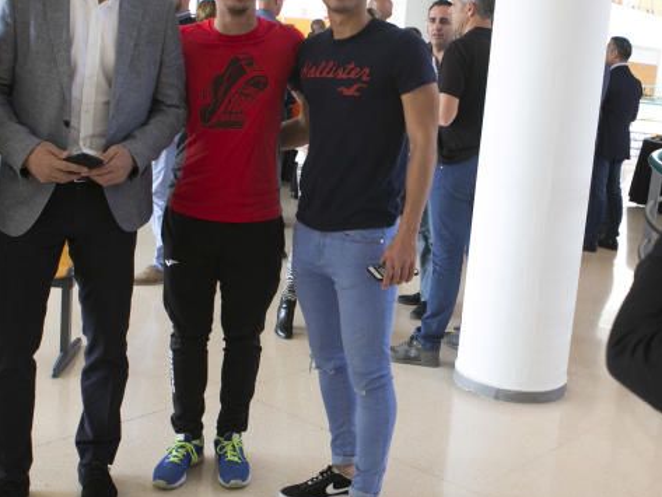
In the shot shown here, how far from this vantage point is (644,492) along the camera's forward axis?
301 cm

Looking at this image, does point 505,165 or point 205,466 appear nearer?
point 205,466

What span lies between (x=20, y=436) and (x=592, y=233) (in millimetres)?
5095

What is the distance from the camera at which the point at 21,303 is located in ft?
8.47

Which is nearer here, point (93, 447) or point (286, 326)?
point (93, 447)

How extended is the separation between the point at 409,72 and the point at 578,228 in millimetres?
1540

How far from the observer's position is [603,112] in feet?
23.0

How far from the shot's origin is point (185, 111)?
2.68 meters

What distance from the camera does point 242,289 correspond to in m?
2.79

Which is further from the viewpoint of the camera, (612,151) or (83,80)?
(612,151)

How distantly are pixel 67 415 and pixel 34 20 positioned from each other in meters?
1.61

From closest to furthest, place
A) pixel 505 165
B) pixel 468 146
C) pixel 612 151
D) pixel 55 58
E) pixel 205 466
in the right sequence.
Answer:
1. pixel 55 58
2. pixel 205 466
3. pixel 505 165
4. pixel 468 146
5. pixel 612 151

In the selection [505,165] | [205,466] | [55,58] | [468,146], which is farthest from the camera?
[468,146]

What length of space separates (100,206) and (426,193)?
97 cm

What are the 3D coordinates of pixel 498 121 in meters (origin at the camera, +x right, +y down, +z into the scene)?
(0.73, -0.55, 3.57)

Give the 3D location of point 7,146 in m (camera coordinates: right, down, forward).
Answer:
(-0.90, -0.29, 2.43)

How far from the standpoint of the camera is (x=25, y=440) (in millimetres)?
2715

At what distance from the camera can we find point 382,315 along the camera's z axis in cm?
254

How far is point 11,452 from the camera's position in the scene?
268 cm

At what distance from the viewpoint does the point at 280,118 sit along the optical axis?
2.75 m

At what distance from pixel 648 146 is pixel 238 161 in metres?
8.45

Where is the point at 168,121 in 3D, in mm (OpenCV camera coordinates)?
(-492, -392, 2603)

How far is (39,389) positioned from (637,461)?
241 centimetres
